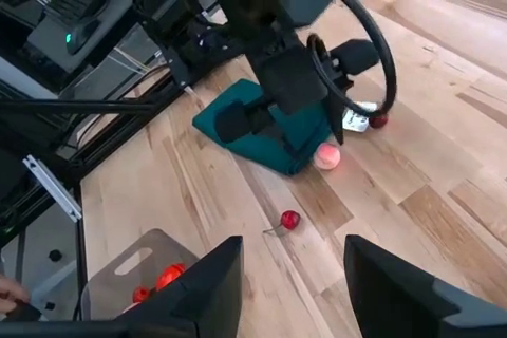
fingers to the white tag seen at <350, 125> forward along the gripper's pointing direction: 352 millimetres
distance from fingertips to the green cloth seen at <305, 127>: 379 millimetres
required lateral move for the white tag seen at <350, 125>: right
